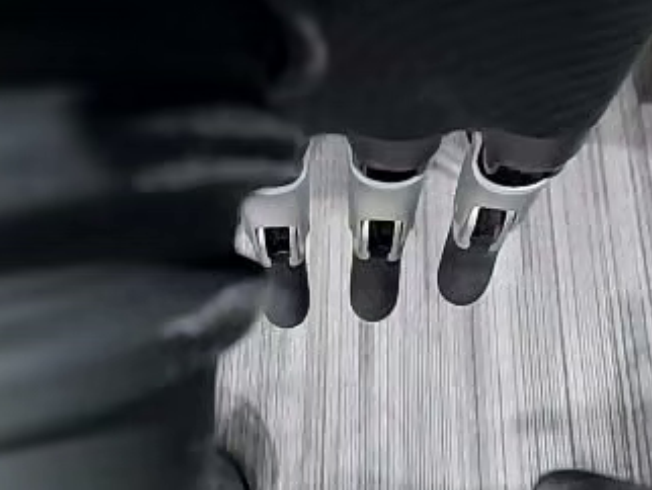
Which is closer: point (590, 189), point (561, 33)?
Point (561, 33)
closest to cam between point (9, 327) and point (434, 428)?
Point (9, 327)
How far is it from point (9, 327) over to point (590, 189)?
Around 68.0cm
